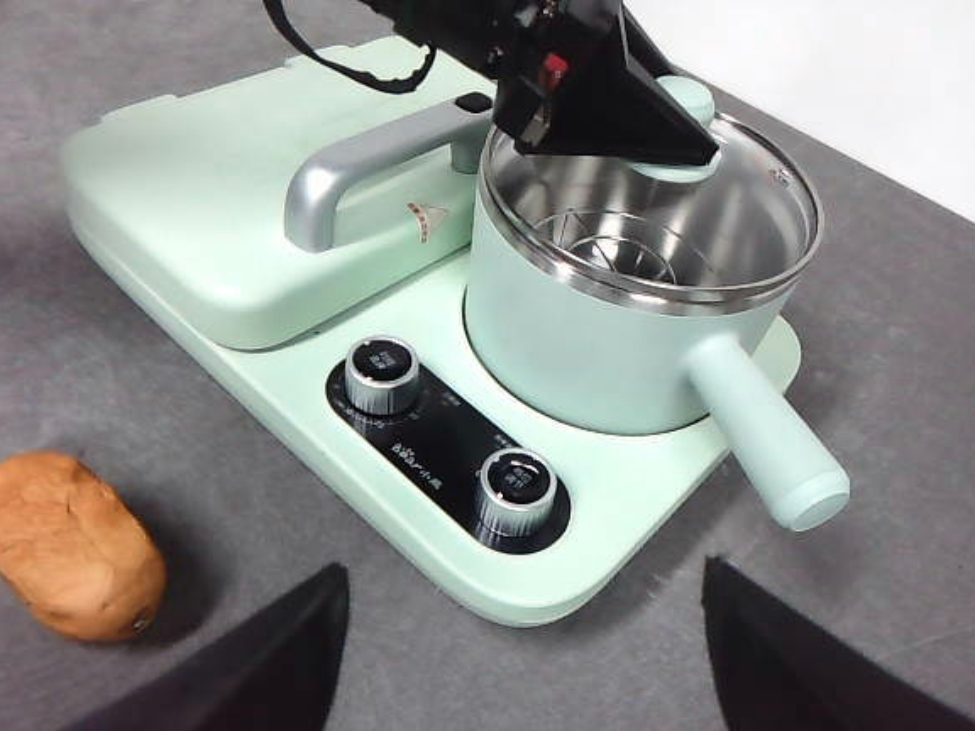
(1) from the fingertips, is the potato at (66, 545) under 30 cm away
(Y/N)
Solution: Y
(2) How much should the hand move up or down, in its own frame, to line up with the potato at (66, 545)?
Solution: down: 8.8 cm
